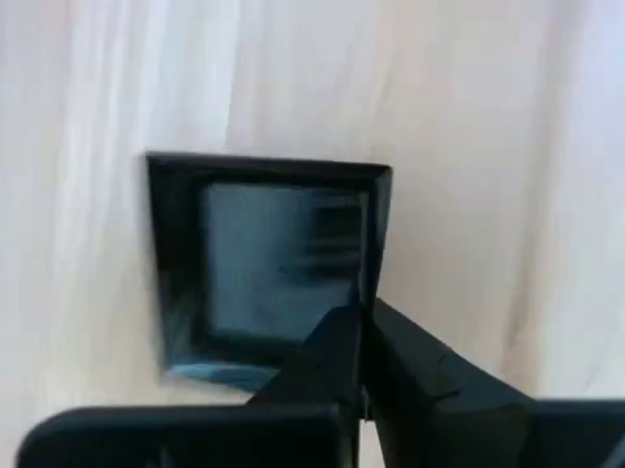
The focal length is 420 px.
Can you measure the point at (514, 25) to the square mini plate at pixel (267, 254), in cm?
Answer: 10.0 cm.
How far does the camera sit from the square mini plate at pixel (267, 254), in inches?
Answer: 4.7 in.
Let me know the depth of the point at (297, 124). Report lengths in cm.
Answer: 12.4 cm.
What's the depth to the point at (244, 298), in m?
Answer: 0.121 m.
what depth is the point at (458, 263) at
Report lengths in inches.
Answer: 5.1 in.
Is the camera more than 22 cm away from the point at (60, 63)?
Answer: No.
